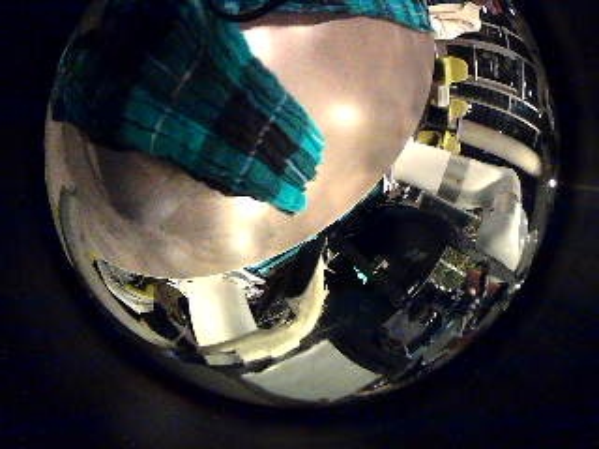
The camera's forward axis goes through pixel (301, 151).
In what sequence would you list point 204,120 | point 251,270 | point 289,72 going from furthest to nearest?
point 251,270
point 289,72
point 204,120

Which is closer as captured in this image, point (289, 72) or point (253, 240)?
point (289, 72)

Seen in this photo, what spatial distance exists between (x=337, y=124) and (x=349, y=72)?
0.133ft

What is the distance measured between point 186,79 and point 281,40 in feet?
0.17

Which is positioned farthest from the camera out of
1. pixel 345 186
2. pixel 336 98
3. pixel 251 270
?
pixel 251 270

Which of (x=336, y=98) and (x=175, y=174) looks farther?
(x=336, y=98)

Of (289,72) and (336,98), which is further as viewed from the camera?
(336,98)

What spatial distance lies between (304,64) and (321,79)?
15 millimetres

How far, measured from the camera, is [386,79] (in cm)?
11.7

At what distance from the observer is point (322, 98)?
0.291ft

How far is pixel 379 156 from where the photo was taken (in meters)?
0.14

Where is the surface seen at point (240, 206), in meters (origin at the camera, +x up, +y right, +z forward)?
(-0.035, -0.039, 0.082)

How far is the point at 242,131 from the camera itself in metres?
0.06

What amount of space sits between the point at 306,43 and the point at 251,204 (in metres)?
0.11

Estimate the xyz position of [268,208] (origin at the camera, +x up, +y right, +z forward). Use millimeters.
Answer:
(-40, -23, 93)

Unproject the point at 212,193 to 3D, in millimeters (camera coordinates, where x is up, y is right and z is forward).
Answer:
(-24, -51, 71)

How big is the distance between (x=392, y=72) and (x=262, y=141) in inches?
5.79

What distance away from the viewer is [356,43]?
0.290ft

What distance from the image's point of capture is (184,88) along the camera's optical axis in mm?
44

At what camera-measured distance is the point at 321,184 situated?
0.365ft

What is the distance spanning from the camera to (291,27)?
6.4 cm

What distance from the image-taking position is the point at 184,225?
65 mm
